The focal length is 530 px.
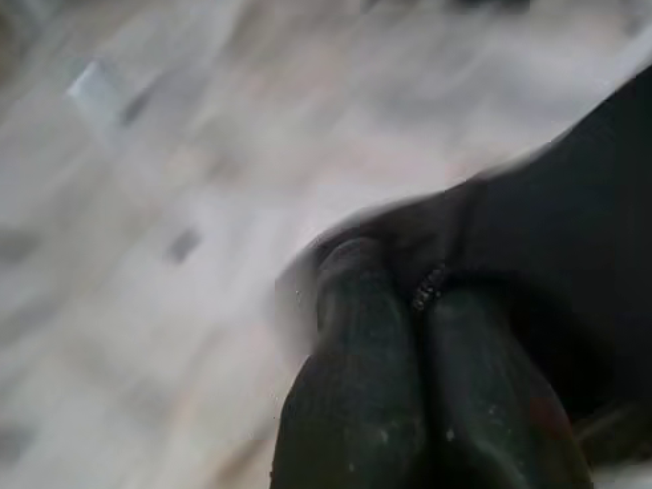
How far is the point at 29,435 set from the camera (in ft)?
2.81

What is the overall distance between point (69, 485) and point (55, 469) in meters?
0.04

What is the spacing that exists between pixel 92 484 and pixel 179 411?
16.2 centimetres

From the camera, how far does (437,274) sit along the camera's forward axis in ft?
0.28

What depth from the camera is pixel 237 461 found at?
783 mm

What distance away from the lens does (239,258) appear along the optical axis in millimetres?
940

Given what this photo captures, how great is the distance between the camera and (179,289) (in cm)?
93.0

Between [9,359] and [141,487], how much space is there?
0.33 metres

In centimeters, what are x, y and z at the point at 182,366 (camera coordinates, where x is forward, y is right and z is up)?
(85.9, -22.7, -19.3)

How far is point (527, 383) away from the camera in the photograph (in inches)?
2.41

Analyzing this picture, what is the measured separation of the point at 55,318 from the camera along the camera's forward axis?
943 mm

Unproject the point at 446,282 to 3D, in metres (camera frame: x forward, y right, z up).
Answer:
(0.083, 0.019, -0.006)

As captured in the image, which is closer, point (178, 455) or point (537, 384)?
point (537, 384)

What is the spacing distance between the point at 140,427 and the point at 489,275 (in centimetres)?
85.3

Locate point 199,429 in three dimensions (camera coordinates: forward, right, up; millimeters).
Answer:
(810, -189, -279)

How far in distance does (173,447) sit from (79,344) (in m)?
0.25

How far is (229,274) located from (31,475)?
42.2 cm

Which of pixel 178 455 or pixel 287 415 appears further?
pixel 178 455

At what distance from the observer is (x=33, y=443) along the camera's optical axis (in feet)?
2.79

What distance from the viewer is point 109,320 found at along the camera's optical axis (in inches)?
36.29
